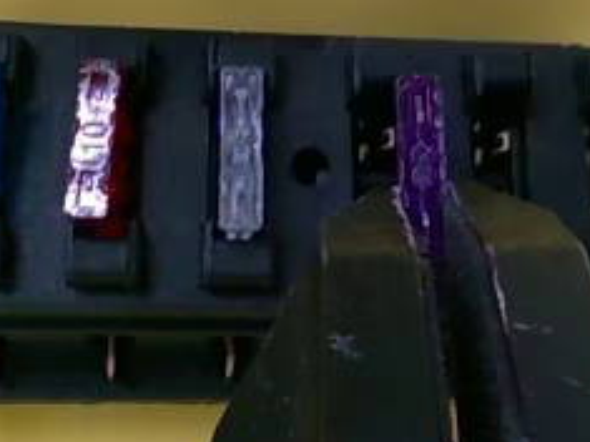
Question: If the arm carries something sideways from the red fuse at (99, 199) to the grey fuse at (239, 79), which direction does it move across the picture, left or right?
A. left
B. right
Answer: B.

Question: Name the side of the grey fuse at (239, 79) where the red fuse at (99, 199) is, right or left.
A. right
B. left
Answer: B.

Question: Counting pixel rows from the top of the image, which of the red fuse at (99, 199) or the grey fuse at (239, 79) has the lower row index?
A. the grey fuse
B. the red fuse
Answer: A.

